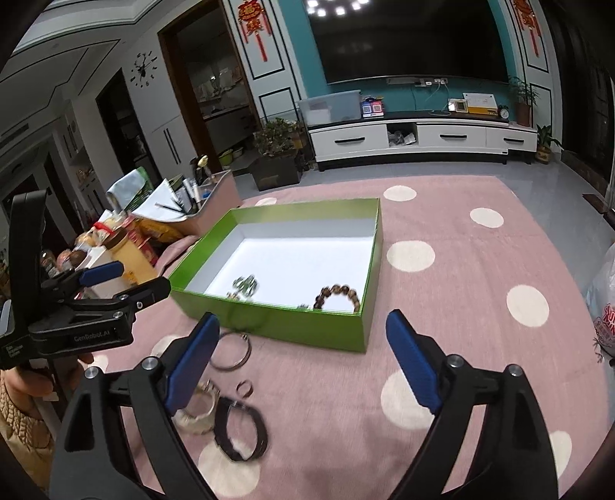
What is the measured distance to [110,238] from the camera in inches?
14.08

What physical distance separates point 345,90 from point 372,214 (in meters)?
1.877

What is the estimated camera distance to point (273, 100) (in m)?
1.840

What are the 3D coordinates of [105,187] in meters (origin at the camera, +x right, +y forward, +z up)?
(-2.983, 2.524, 0.941)

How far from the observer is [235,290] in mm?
354

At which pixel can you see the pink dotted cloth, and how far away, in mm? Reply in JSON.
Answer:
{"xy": [461, 315], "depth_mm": 224}

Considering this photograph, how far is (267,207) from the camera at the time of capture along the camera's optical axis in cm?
40.2

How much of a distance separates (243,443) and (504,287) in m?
0.358

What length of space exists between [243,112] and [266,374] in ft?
13.530

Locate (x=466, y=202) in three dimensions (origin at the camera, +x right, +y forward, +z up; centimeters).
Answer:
(32.4, 38.5, 9.4)

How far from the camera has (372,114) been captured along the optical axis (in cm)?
156.4

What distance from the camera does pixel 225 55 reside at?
9.456ft

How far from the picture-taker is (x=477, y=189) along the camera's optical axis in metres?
0.409

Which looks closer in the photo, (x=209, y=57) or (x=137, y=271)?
(x=137, y=271)

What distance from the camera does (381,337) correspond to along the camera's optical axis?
23.7 cm

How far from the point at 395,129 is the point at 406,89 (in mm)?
416

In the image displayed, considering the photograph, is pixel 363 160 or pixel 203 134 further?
pixel 203 134

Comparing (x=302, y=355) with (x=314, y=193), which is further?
(x=314, y=193)
